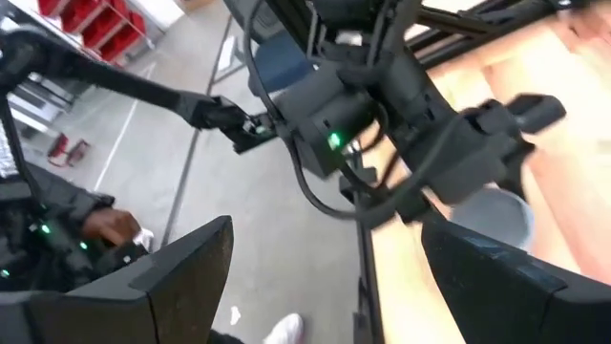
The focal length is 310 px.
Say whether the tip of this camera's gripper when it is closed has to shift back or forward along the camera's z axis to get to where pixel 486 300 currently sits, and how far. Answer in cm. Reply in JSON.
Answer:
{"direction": "back", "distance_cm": 3.3}

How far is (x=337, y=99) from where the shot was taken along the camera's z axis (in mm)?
227

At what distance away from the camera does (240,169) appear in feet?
6.94

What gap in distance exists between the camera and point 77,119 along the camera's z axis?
5.23 metres

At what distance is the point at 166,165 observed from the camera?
2.77m

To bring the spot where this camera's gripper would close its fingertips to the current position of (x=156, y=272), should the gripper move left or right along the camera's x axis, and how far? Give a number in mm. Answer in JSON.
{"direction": "left", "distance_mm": 42}

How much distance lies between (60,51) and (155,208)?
2.25 m

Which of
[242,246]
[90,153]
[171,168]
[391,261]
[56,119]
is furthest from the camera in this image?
[56,119]

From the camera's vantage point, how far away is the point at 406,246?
386mm

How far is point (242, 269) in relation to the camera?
5.386 ft

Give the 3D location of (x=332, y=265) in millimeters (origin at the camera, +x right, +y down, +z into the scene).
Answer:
(127, 396, 1358)

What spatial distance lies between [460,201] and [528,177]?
0.605ft

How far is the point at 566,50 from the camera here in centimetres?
39.1

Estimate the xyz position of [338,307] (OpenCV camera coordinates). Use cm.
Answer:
(14.0, 53.3, 124.6)

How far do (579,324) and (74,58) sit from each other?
24.43 inches

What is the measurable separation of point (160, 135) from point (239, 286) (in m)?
2.18

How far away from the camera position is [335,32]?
246mm

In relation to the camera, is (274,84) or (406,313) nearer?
(406,313)

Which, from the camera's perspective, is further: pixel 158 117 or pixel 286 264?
pixel 158 117

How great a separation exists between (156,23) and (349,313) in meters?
5.08

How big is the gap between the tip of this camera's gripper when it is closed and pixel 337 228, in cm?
135.8

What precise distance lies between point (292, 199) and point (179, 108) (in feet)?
3.79

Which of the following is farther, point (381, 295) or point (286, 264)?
point (286, 264)

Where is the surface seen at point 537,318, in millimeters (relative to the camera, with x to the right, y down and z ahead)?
(47, 29, 61)

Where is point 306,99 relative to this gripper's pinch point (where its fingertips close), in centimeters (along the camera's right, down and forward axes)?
(-0.8, -7.2, 11.4)

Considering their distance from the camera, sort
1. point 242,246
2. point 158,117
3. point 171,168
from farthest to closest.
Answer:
1. point 158,117
2. point 171,168
3. point 242,246

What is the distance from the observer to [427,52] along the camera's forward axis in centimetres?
50.8
